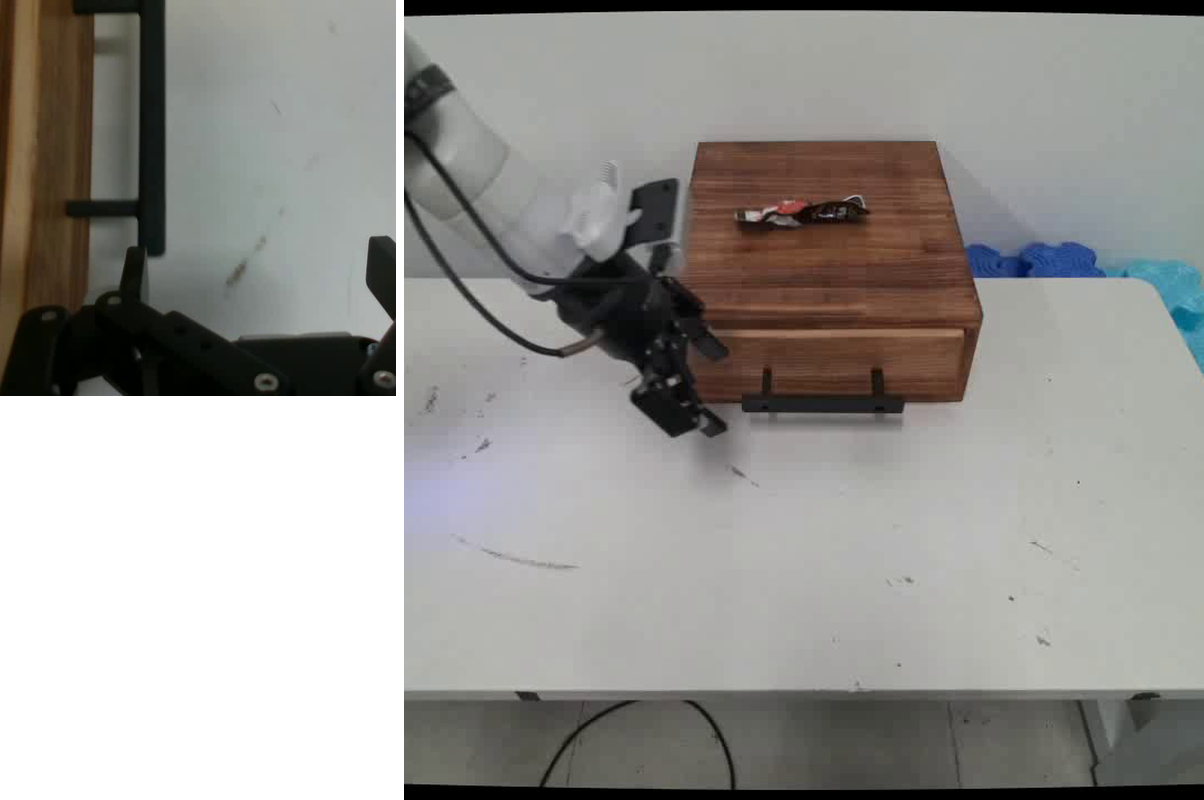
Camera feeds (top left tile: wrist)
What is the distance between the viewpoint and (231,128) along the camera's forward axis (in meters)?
0.34

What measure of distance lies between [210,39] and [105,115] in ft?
0.30

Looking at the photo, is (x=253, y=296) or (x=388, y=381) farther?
(x=253, y=296)

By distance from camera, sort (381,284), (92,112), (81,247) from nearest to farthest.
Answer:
(381,284) < (81,247) < (92,112)

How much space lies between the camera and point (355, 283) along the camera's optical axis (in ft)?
1.03

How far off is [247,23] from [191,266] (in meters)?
0.17

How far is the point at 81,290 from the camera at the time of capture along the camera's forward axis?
11.74 inches

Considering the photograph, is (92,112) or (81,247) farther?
(92,112)

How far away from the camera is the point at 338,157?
0.33m

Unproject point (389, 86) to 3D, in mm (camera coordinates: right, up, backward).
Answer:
(127, 74, -341)

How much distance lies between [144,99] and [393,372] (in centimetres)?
20.9

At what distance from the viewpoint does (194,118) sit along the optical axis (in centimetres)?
34.2

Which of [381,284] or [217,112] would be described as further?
[217,112]

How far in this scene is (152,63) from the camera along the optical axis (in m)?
0.28

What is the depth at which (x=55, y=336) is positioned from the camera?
11.6 cm

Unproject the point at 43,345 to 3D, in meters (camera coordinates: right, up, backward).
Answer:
(-0.035, -0.034, -0.113)

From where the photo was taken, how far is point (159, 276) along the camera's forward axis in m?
0.32

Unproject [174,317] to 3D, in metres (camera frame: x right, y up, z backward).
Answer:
(-0.006, -0.029, -0.120)

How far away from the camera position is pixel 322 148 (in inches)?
13.13

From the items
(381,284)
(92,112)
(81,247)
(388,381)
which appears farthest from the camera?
(92,112)

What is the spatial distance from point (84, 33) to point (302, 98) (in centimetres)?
15.0

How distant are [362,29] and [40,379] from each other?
1.069 feet

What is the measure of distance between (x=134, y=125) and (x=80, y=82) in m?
0.05
